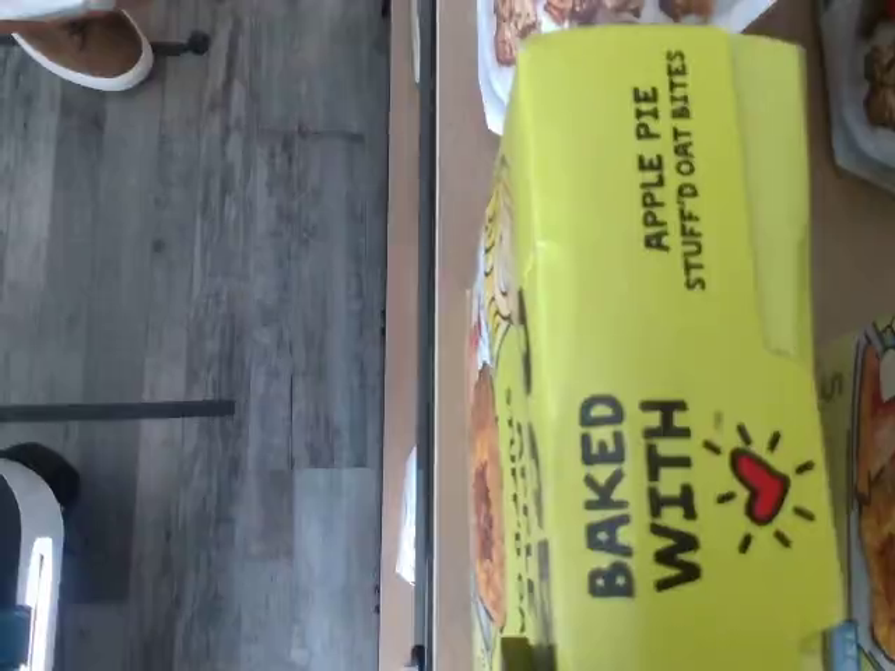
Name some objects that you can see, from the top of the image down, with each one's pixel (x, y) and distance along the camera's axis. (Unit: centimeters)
- white snack package: [857, 35], 29.9 cm
- brown shoe: [109, 51], 102.7 cm
- white snack package: [406, 554], 78.3 cm

